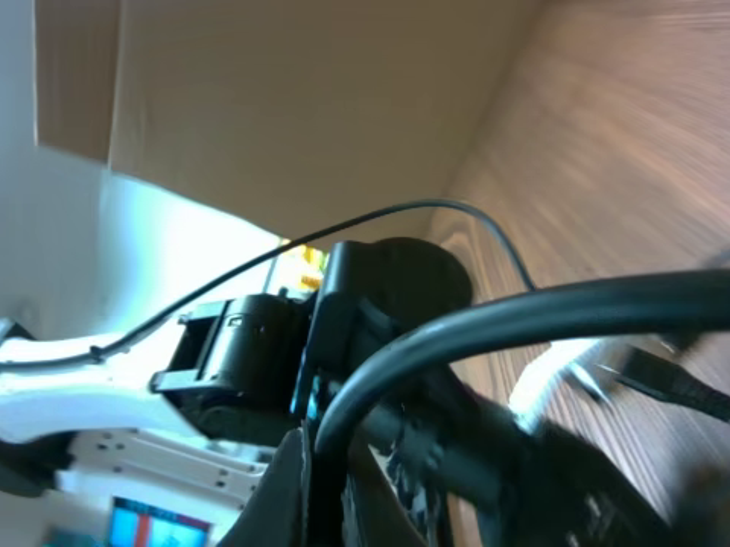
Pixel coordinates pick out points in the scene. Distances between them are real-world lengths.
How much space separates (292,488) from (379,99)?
30.61 inches

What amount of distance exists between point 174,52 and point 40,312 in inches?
113.65

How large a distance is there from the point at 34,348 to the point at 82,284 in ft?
9.494

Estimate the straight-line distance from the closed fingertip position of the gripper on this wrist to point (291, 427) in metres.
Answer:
0.171

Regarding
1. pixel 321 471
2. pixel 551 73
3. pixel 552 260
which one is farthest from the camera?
pixel 551 73

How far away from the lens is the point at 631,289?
2.25 inches

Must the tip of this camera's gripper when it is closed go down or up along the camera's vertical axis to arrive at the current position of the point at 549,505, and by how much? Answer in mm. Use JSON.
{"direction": "down", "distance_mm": 73}

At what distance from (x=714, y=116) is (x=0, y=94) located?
9.500ft

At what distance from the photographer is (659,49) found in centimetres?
41.5

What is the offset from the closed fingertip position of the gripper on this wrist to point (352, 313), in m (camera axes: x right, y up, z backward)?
(0.001, 0.016, -0.134)

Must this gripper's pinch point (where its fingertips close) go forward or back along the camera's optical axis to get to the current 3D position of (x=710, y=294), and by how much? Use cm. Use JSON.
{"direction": "back", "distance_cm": 4.1}

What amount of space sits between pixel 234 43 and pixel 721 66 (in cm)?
62.5

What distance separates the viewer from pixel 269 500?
6.4cm

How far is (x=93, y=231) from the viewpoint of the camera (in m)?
2.667

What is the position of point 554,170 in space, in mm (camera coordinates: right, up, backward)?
(192, 104, -517)

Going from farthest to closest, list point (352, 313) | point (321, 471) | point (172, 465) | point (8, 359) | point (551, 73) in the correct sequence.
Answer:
point (551, 73), point (172, 465), point (8, 359), point (352, 313), point (321, 471)

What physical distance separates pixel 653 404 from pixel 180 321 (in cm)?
29.9

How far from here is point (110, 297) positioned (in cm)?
290.5

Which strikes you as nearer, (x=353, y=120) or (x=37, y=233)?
(x=353, y=120)

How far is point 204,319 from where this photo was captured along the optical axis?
300 mm

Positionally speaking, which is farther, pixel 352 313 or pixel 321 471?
pixel 352 313

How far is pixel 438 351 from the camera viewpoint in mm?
70

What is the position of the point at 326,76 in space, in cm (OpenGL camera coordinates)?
(-6.1, 30.7, -76.4)

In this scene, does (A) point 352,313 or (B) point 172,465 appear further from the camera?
(B) point 172,465

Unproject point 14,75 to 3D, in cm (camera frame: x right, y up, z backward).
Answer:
(-168.3, 95.4, -222.1)

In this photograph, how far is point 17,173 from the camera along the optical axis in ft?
8.160

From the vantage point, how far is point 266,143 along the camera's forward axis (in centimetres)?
82.0
